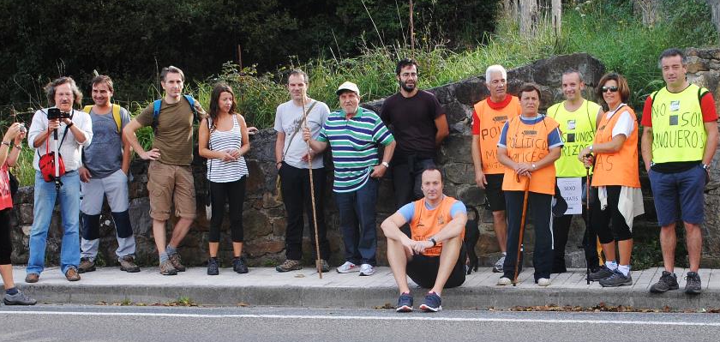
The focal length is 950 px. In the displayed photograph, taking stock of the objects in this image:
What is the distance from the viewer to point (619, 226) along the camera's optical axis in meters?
8.24

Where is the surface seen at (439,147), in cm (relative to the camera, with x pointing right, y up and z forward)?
(81, 24, 967)

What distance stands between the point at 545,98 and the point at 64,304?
5.11m

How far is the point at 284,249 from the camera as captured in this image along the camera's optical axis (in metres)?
10.4

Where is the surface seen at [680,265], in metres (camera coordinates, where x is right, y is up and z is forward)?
(3.09, -0.91, 9.18)

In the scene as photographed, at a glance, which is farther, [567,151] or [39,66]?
[39,66]

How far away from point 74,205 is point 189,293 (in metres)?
1.79

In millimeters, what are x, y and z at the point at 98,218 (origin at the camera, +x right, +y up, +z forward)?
(-2816, -507, 10212)

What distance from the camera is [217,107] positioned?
387 inches

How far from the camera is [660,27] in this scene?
11.3 m

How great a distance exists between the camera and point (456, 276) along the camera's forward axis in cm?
801

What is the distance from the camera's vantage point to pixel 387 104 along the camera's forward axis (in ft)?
31.3

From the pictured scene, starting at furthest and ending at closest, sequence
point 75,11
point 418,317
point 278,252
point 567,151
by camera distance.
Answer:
point 75,11
point 278,252
point 567,151
point 418,317

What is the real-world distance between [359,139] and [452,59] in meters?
2.96

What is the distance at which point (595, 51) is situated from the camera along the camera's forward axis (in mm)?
10713

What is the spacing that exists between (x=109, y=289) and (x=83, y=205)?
145 centimetres

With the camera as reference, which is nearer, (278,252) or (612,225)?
(612,225)

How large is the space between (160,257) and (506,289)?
375cm

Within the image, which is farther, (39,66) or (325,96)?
(39,66)

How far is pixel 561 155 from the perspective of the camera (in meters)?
8.72

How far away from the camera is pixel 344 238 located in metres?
9.62

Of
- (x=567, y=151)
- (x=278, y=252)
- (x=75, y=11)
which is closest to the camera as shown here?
(x=567, y=151)

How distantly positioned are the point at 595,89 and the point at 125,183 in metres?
5.00
